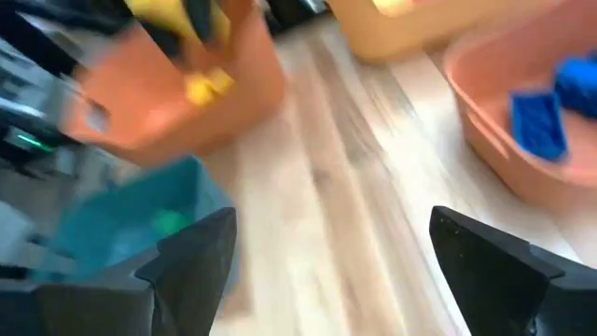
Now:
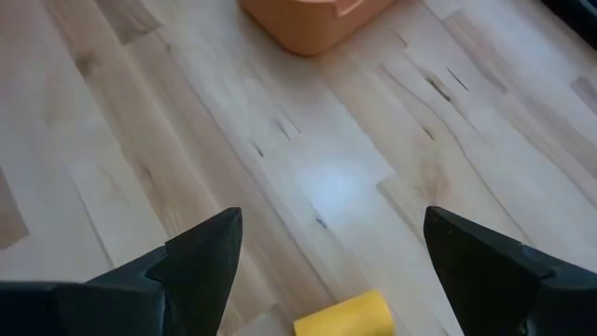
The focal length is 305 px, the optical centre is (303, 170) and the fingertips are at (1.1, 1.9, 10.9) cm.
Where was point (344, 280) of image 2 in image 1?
out of view
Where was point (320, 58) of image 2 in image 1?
[560, 215]
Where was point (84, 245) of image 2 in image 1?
out of view
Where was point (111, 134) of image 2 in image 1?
[327, 243]
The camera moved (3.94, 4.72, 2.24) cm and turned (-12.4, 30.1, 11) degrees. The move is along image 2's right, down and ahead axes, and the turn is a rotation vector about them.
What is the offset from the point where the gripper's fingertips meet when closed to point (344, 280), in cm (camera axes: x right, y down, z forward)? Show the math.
Match in image 1: out of view, so can't triangulate
Depth: about 22.4 cm
Right of the camera = (x - centre x) * depth / focal length = (344 - 303) * 22.4 / 305 = 3.0 cm
Down from the camera = (y - centre y) * depth / focal length = (280 - 170) * 22.4 / 305 = 8.1 cm
From the fingertips = (right, down, depth) - fingertips = (3.0, 8.1, 22.4) - (1.1, 1.9, 10.9) = (1.9, 6.2, 11.5) cm
Would closing now pinch that exact spot? no
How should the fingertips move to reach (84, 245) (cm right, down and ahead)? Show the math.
Match in image 1: out of view, so can't triangulate
Depth: about 22.9 cm
Right of the camera: about -16.7 cm
Down from the camera: about 5.7 cm
From the fingertips = (right, down, depth) - fingertips = (-16.7, 5.7, 22.9) - (1.1, 1.9, 10.9) = (-17.8, 3.8, 12.0) cm
Would closing now pinch that exact spot? no
